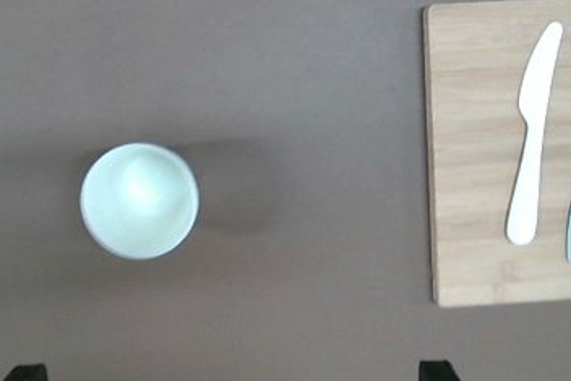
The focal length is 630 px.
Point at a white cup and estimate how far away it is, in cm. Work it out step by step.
Location: (138, 193)
Opposite edges: (80, 201), (198, 201)
Size in pixels = 198 - 80 = 118 px
True size ≈ 7.8 cm
Distance from the camera = focal length * true size / size in pixels = 630 * 7.8 / 118 = 41.6 cm
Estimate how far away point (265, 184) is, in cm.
49.8
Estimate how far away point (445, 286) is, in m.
0.496
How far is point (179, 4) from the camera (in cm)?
48.5
